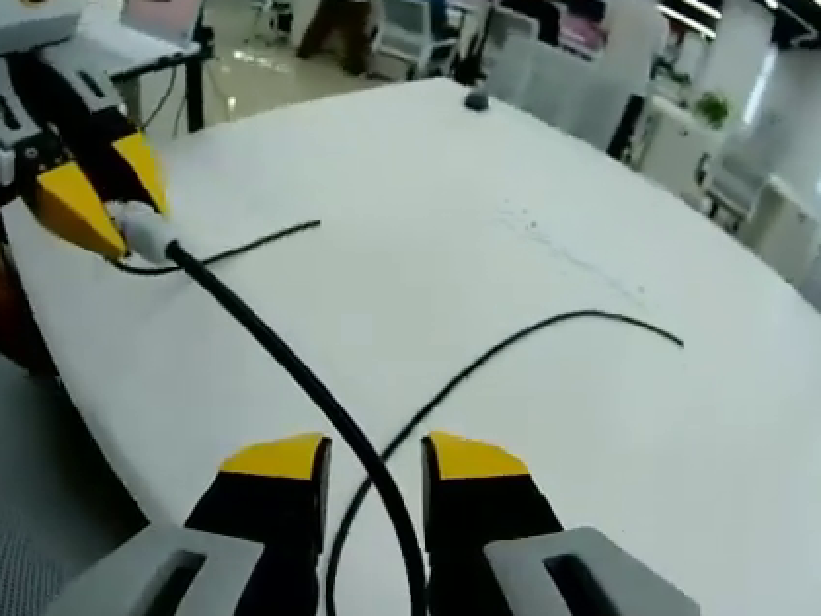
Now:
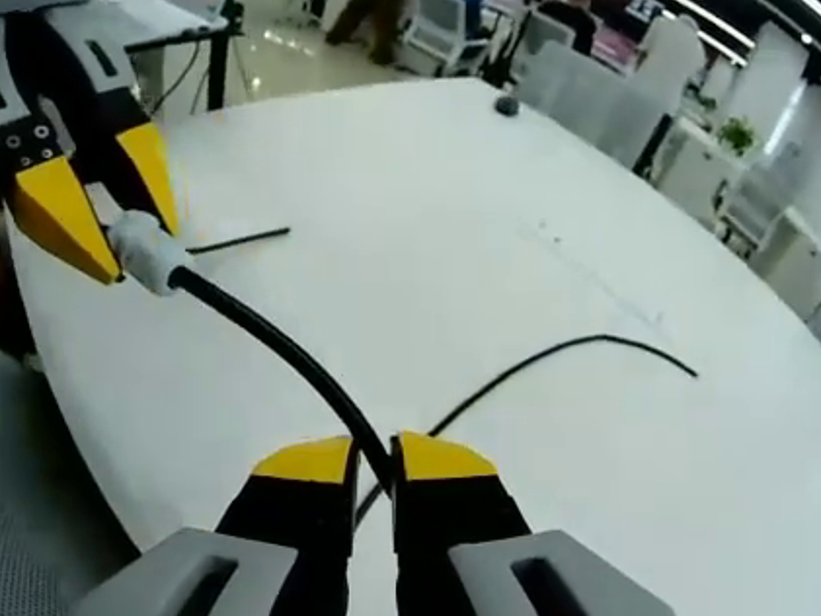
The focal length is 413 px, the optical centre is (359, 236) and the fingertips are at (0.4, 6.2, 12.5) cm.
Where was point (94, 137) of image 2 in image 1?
[92, 148]
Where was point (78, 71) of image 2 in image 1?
[73, 95]
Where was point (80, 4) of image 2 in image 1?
[66, 41]
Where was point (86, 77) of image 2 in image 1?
[81, 99]
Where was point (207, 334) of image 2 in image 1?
[206, 330]
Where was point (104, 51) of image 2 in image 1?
[92, 79]
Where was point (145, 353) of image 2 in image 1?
[149, 351]
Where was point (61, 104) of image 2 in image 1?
[60, 125]
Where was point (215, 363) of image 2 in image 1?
[214, 359]
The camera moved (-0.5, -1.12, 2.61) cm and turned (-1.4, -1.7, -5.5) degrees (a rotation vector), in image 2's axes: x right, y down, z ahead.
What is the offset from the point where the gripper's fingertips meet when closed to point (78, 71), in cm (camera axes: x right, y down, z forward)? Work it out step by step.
Match in image 1: (73, 95)
Lens distortion: too large to triangulate
Depth ≈ 13.6 cm
Right of the camera ≈ -12.0 cm
Down from the camera ≈ -7.1 cm
From the fingertips = (right, down, depth) - fingertips = (-12.0, -7.1, 13.6) - (0.4, 6.2, 12.5) = (-12.4, -13.3, 1.1) cm
Between the fingers? no
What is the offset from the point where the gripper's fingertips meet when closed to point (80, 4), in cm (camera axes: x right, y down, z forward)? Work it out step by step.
Match in image 1: (66, 41)
Lens distortion: too large to triangulate
Depth ≈ 14.2 cm
Right of the camera ≈ -13.5 cm
Down from the camera ≈ -11.2 cm
From the fingertips = (right, down, depth) - fingertips = (-13.5, -11.2, 14.2) - (0.4, 6.2, 12.5) = (-13.9, -17.4, 1.7) cm
Between the fingers? no
